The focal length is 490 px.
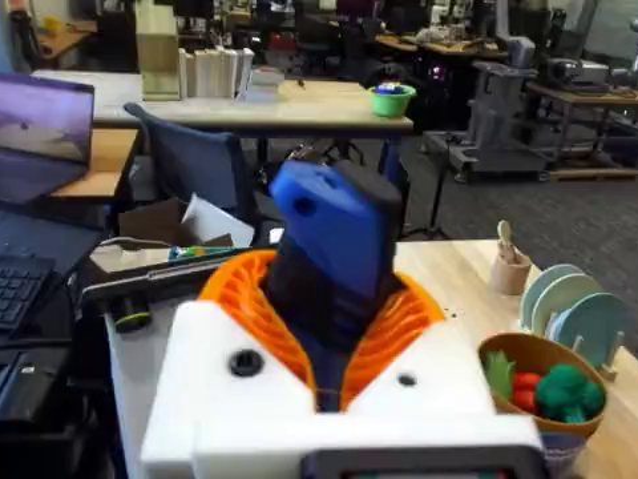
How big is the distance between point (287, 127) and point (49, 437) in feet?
6.49

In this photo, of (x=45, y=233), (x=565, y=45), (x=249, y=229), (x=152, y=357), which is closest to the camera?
(x=152, y=357)

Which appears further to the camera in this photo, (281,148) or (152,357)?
(281,148)

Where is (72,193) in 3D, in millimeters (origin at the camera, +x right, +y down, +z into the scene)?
(-668, -125, 1320)

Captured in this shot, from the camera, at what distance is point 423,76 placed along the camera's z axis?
14.733 feet

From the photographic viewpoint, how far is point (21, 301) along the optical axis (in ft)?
2.27

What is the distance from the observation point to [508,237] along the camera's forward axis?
0.85 meters

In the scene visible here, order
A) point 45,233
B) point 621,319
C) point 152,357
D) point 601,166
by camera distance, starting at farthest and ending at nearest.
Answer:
point 601,166 → point 45,233 → point 621,319 → point 152,357

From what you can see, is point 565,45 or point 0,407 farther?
point 565,45

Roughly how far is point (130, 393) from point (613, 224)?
12.318 feet

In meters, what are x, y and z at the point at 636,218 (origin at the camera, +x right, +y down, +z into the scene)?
(2.263, -0.148, 3.455)

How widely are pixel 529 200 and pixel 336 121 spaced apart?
2.03 m

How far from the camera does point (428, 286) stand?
0.85 meters

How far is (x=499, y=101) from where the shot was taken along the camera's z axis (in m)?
3.81

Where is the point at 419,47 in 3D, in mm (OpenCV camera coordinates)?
(892, -1715, 4301)

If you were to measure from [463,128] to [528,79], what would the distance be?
769 mm

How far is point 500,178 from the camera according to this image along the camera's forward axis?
3.96 meters

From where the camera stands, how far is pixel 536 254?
2.85 metres

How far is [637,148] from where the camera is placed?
431.0 cm

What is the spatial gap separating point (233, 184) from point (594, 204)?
10.693 feet

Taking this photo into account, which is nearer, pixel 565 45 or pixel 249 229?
pixel 249 229

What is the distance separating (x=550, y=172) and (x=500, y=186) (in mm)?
531

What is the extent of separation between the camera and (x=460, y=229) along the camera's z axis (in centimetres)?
306.2
